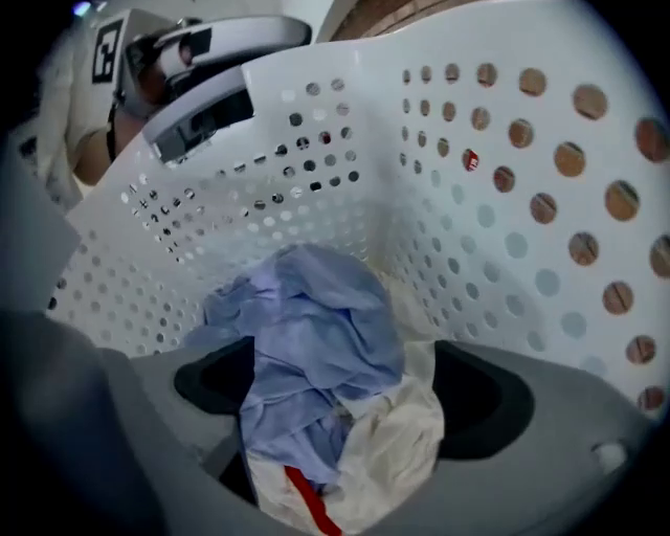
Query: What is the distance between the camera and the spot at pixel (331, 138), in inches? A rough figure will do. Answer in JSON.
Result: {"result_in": 4}
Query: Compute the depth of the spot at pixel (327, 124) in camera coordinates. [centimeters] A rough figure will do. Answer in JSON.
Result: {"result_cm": 8}
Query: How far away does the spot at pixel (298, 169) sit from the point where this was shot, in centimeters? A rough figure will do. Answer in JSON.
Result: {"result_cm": 10}
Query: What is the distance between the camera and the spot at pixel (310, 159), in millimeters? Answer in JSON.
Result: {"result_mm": 100}
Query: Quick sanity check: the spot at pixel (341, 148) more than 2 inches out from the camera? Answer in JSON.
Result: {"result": true}
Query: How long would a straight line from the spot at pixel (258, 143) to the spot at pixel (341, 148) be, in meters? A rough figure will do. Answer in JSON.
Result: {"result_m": 0.06}
